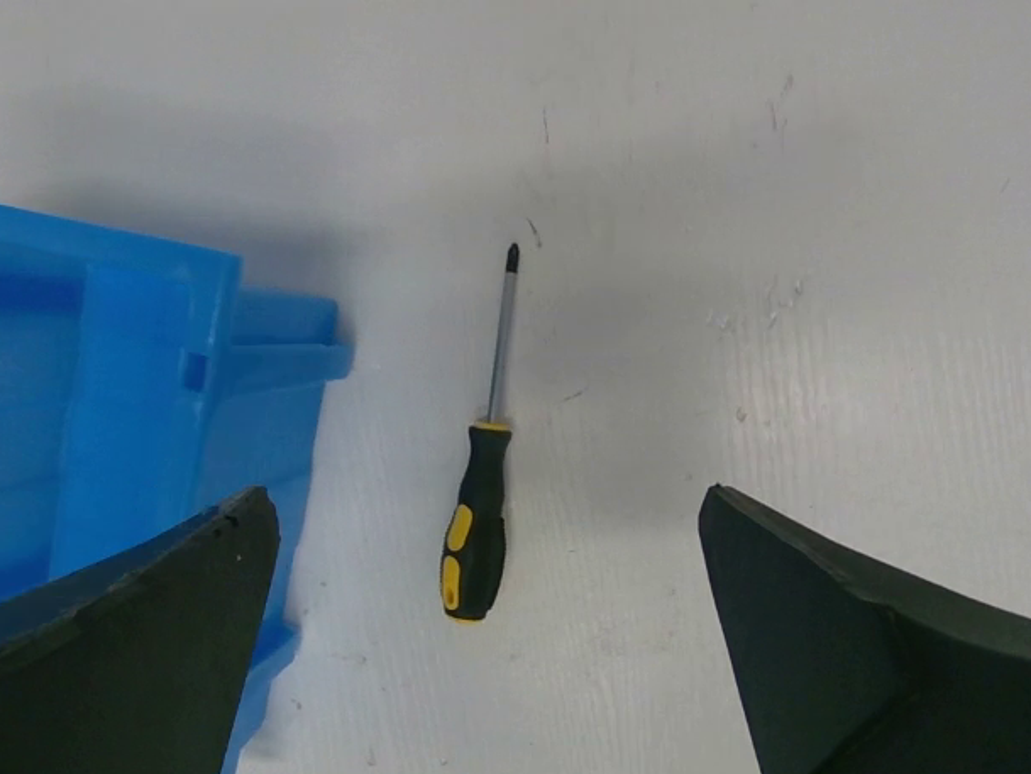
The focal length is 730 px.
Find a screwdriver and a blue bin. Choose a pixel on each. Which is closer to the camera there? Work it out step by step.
Screwdriver: at (473, 551), depth ≈ 29.6 cm
Blue bin: at (55, 381), depth ≈ 33.8 cm
Compare the depths: 29.6 < 33.8
Closer to the camera: screwdriver
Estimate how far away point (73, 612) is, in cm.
8.3
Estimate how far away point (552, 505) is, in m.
0.311
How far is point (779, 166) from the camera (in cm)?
27.8
